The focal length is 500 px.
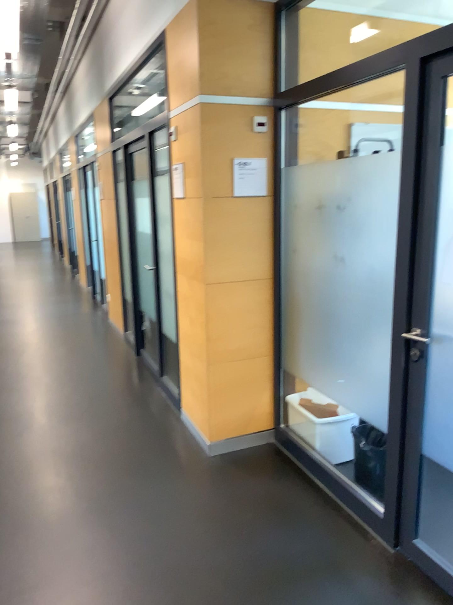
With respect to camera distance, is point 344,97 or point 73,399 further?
point 73,399

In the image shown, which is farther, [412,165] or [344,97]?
[344,97]

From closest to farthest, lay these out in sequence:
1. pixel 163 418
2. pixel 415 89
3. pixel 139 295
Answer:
1. pixel 415 89
2. pixel 163 418
3. pixel 139 295

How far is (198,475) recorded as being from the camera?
2914 millimetres

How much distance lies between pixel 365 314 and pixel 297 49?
166 cm

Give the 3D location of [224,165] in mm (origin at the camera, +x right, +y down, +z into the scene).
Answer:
(-8, -741, 2854)

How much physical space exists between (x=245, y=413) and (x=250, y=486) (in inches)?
20.2

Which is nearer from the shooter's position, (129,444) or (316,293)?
(316,293)

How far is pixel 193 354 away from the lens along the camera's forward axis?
3.09 m

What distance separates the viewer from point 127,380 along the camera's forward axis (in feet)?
14.6

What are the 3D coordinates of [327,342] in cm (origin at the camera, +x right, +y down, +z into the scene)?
(53, 24, 260)

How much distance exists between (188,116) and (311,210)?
86 cm

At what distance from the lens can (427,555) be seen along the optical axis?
221 cm

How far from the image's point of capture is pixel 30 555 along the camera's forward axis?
228 cm

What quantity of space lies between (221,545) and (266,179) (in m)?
1.98

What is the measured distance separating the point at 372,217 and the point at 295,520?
1.52 meters

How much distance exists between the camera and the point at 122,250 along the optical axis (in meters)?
4.86

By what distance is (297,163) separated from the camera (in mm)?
3039

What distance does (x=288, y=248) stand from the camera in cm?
314

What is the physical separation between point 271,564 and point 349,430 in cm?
95

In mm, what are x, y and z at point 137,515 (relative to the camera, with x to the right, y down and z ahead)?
(-451, 1114, 2553)

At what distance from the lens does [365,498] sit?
7.66 feet

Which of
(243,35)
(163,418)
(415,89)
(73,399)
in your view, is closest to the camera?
(415,89)
